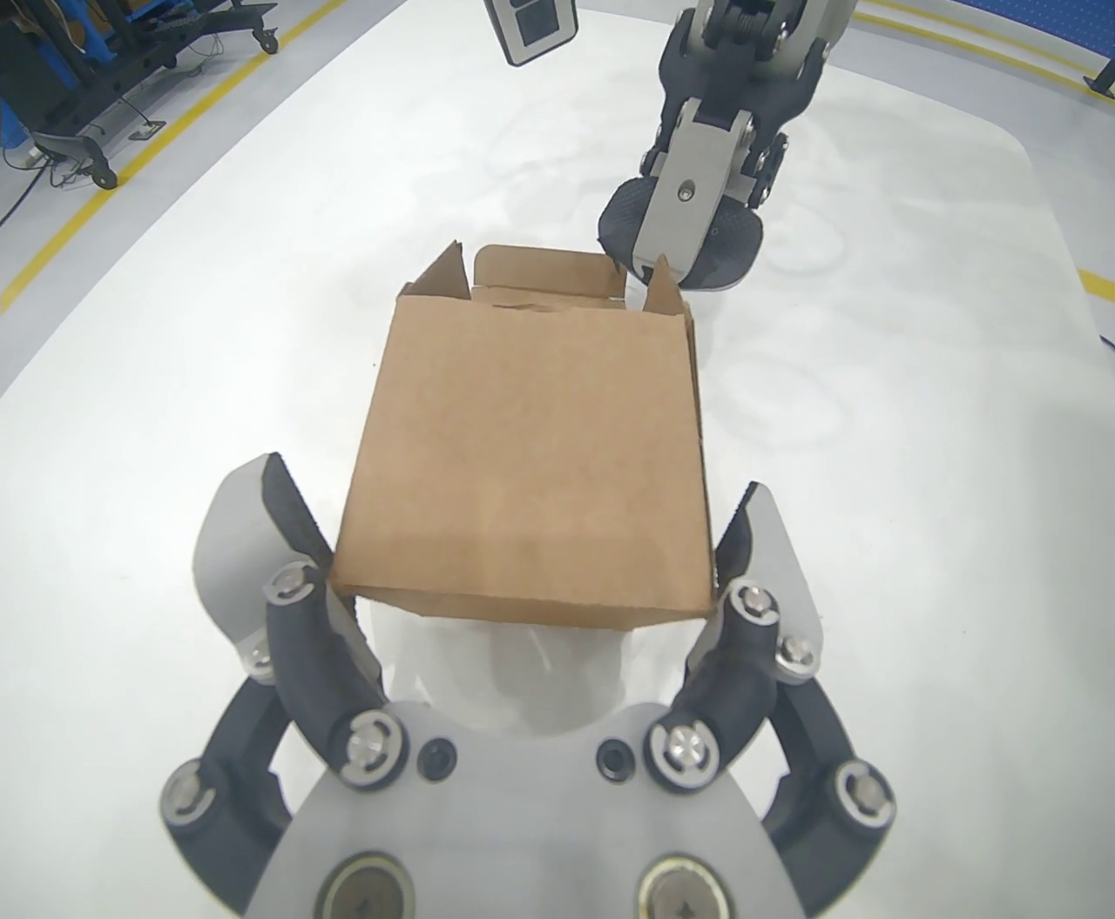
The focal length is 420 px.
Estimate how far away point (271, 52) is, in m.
1.622
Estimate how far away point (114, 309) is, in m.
0.220
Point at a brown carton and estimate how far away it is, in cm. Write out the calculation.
Location: (528, 477)
Opposite edges: (366, 423), (700, 449)
Apparent span = √((700 - 366)² + (449 - 423)²) = 335 px
True span ≈ 8.3 cm
Distance from the camera = focal length · true span / apparent span = 420 · 8.3 / 335 = 10.4 cm
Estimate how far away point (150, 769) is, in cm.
13.5
